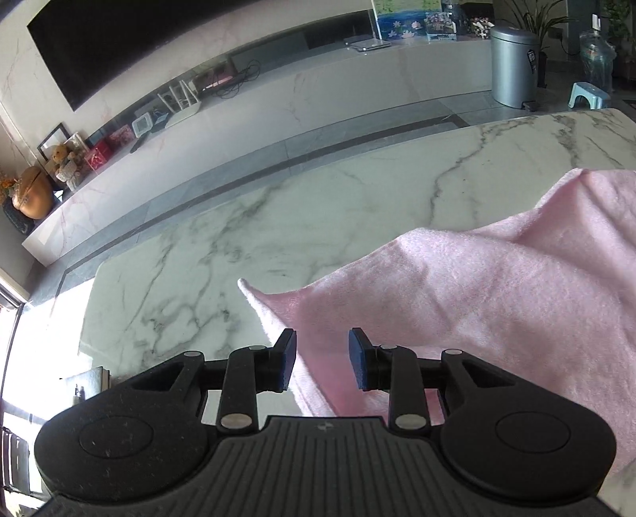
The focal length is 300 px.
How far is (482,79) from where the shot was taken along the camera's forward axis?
3.733 ft

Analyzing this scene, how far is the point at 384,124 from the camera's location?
1.167 m

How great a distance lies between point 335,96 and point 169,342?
1234mm

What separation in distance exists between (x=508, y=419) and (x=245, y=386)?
6.9 centimetres

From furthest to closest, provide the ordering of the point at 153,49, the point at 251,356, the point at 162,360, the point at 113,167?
the point at 113,167, the point at 153,49, the point at 162,360, the point at 251,356

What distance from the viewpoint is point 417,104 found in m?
1.216

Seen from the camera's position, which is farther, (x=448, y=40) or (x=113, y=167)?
(x=113, y=167)

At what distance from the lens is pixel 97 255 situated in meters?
1.242

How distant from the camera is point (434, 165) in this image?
1.135 ft

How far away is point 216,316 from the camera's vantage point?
0.294m

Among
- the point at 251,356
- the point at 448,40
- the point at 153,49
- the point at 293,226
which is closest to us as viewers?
the point at 251,356

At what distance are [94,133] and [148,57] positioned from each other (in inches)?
22.26

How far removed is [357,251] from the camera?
0.296 metres

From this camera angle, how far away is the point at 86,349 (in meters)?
0.321

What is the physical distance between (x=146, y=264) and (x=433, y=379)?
42.3 cm

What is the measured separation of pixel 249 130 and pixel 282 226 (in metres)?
1.075

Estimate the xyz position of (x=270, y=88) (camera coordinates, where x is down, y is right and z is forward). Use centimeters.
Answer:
(-75.3, -22.6, 108.8)

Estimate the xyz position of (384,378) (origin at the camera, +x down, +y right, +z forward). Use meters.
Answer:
(0.042, 0.022, 0.101)

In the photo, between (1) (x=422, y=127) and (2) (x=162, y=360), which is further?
(1) (x=422, y=127)

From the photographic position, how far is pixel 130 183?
4.083 feet

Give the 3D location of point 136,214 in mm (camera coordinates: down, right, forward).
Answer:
(-262, -993, 1328)

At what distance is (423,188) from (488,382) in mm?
288

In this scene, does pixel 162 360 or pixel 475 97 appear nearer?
pixel 162 360
